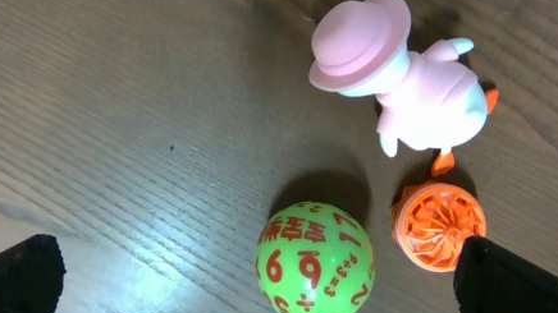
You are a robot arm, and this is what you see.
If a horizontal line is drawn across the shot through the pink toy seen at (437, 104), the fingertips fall below it.
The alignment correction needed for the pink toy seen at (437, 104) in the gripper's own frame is 101 mm to the right and 22 mm down.
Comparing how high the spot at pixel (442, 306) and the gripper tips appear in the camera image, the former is lower.
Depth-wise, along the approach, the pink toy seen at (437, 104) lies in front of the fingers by 131 mm.
